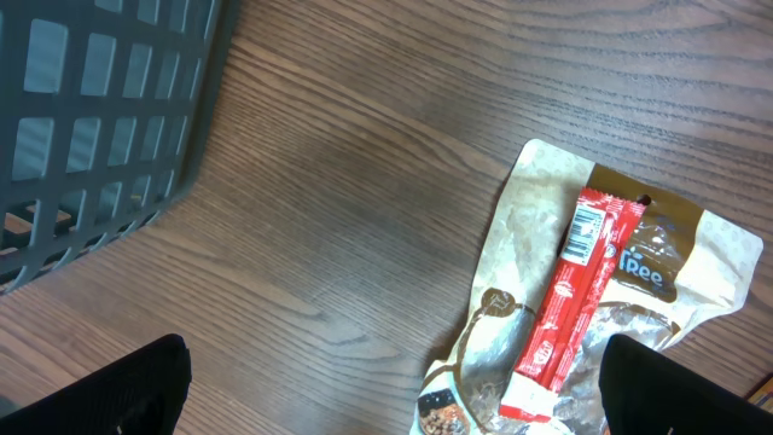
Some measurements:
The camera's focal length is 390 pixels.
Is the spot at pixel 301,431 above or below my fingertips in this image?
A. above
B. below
B.
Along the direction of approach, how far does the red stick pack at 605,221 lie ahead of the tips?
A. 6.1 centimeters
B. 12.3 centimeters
B.
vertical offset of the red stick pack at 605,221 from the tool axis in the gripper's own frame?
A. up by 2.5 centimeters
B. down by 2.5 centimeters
B.
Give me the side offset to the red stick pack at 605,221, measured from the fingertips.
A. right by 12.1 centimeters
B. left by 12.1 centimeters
A.
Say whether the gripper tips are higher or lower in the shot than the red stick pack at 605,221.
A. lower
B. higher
A.
